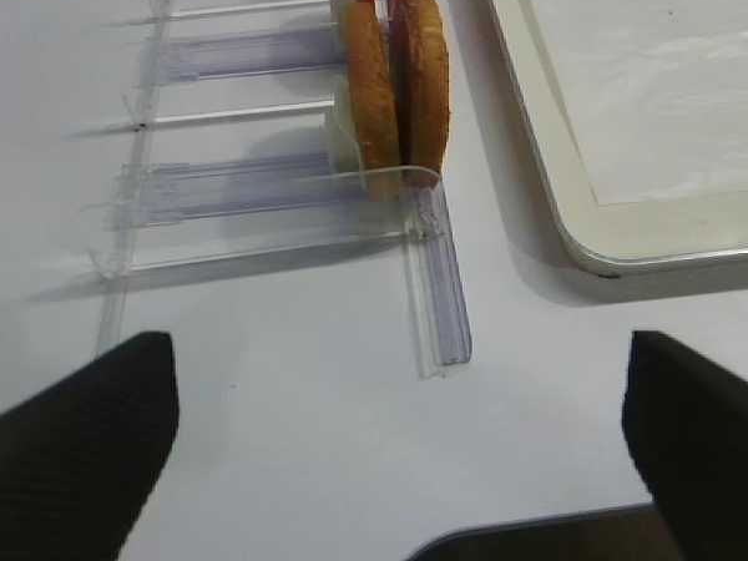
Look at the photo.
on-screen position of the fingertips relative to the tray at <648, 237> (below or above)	below
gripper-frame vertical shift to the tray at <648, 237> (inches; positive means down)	2.0
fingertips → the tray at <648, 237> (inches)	9.7
